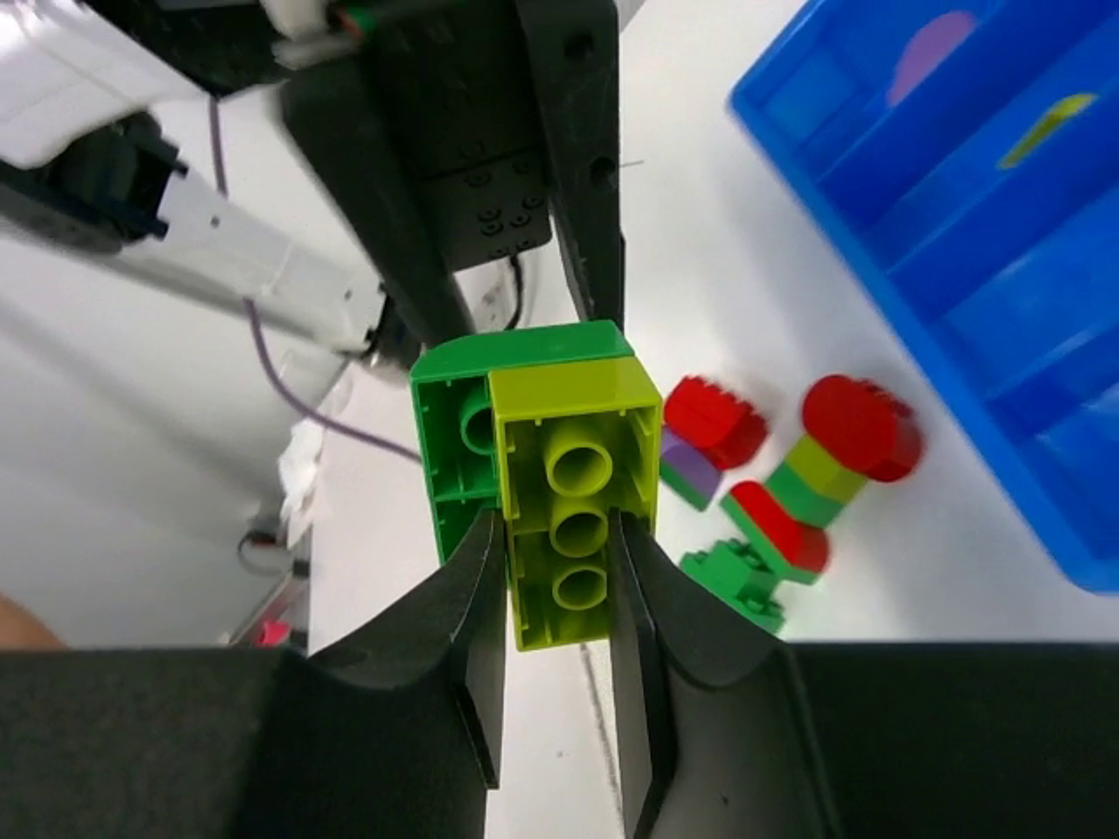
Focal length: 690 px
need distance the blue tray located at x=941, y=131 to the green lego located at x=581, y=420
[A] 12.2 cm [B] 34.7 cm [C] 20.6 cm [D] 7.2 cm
B
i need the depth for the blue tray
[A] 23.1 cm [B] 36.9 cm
B
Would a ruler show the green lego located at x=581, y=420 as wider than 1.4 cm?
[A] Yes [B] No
A
